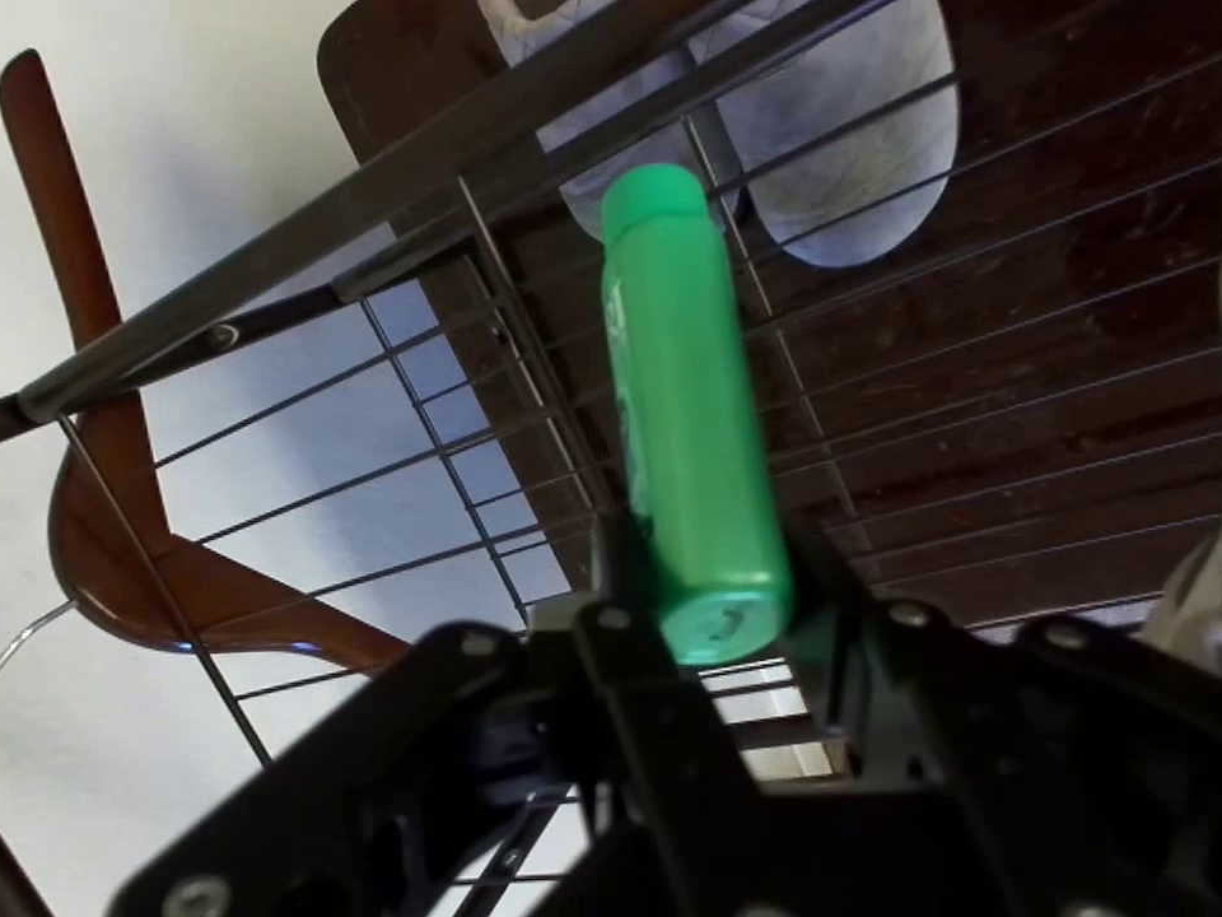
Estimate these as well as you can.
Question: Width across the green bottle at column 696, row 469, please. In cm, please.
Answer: Just about 2.4 cm.

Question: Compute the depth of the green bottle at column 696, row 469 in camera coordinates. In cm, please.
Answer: Estimated at 16.1 cm.

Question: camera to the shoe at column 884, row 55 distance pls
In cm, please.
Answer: Somewhere near 39.9 cm.

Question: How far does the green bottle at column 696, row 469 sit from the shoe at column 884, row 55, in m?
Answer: Roughly 0.319 m in a straight line.

